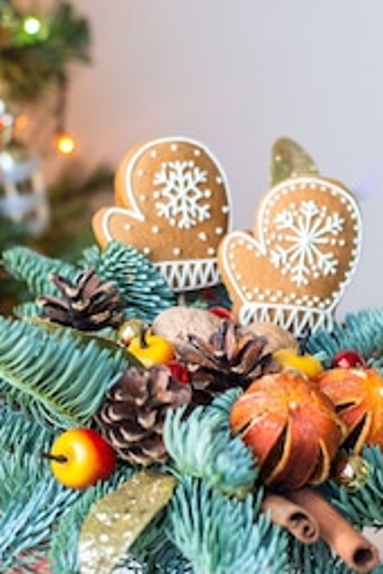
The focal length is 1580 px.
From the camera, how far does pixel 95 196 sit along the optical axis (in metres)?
1.43

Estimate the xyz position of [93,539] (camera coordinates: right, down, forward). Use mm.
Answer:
(-40, 102, 638)

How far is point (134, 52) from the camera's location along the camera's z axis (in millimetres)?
1458

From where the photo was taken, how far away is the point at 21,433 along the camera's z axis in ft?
2.35

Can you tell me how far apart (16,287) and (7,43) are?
0.18 m

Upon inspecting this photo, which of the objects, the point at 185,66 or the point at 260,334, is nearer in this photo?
the point at 260,334

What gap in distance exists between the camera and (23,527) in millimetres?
689

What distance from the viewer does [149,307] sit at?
78 cm

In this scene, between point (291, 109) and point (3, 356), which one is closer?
point (3, 356)

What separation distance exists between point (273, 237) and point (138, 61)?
711 millimetres

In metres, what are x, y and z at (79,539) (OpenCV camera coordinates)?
(-0.05, 0.10, 0.65)

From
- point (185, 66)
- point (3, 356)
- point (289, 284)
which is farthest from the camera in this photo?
point (185, 66)

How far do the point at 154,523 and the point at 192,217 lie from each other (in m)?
0.19

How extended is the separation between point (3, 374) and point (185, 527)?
0.33ft

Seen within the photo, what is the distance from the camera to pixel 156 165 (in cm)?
80

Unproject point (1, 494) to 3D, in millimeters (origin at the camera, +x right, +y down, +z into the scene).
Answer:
(-86, 93, 707)

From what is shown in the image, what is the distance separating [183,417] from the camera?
2.22 feet

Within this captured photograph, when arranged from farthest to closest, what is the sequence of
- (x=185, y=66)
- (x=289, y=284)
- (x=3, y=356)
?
(x=185, y=66), (x=289, y=284), (x=3, y=356)

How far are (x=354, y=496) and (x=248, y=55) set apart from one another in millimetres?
839

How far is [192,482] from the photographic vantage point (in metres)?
0.65

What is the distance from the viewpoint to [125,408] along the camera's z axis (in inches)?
26.2

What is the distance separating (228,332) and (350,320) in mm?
122

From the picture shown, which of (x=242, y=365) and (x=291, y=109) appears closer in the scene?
(x=242, y=365)
